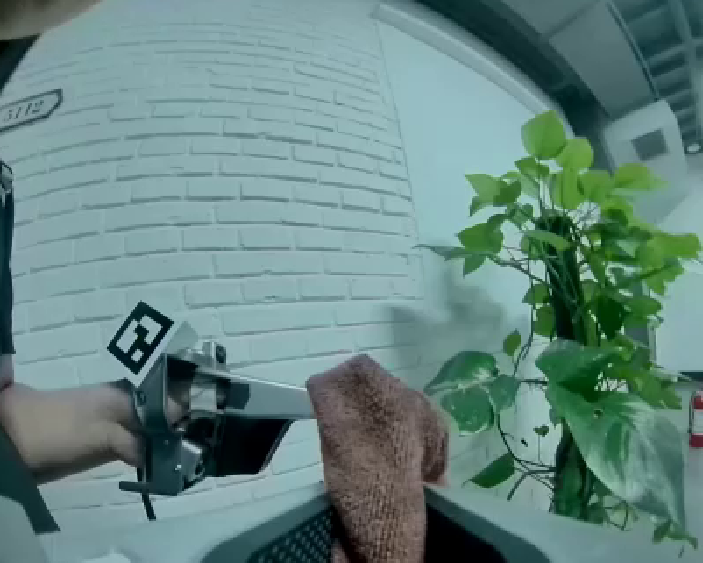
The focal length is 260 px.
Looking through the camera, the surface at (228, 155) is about 25.9 in away.
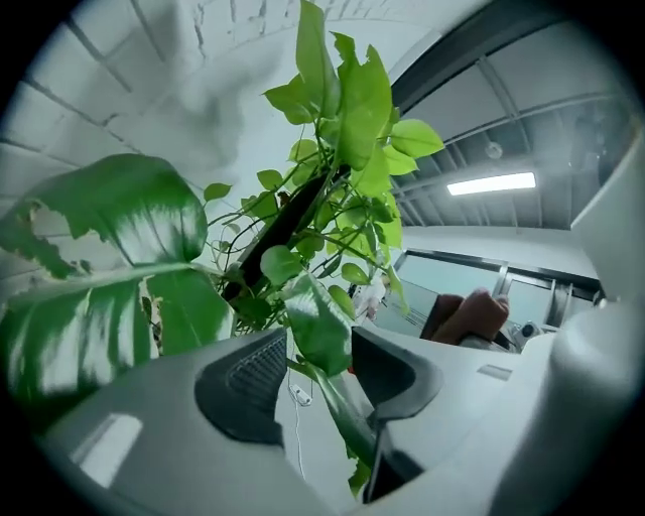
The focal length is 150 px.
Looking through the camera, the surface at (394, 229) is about 15.3 in away.
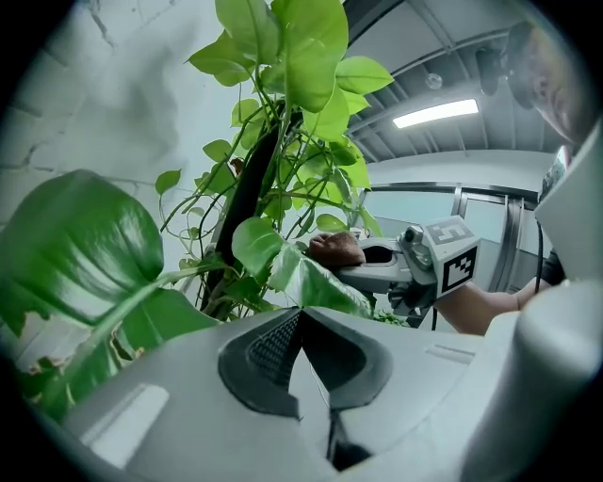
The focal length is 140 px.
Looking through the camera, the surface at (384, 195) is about 107.1 in away.
